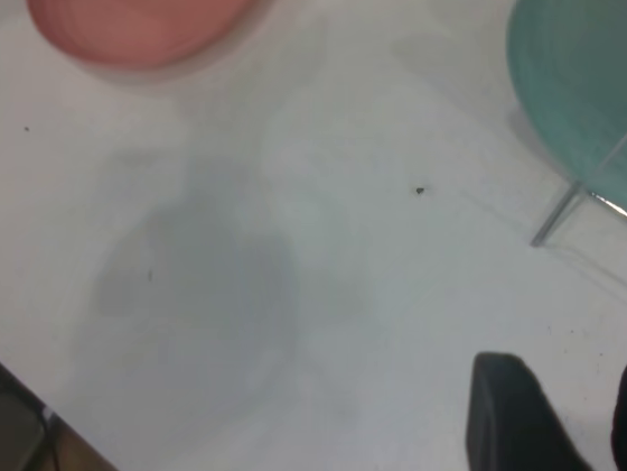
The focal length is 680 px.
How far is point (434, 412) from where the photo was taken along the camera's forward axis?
1.254 ft

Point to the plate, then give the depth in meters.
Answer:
(144, 5), 0.508 meters

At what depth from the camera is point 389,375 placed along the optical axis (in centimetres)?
39.3

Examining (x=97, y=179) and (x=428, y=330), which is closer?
(x=428, y=330)

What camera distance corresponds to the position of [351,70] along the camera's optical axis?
45.6 centimetres

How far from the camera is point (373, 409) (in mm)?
390

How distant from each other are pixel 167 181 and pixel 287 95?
0.100 metres

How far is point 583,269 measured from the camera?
386 mm

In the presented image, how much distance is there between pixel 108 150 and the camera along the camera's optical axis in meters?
0.482

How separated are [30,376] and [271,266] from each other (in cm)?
17.5

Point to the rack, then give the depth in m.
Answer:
[604,184], 0.384 m

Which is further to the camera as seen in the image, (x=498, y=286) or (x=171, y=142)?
(x=171, y=142)

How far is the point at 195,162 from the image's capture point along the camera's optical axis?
463mm

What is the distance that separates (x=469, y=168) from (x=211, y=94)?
0.186 metres

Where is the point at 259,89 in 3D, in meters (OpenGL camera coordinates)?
(-0.037, 0.101, -0.468)

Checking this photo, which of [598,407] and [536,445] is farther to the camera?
[598,407]

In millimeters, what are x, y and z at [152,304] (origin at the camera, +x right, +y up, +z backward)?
(-104, -45, -440)

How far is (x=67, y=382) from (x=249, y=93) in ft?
0.741

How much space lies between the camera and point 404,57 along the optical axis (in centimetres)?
44.9
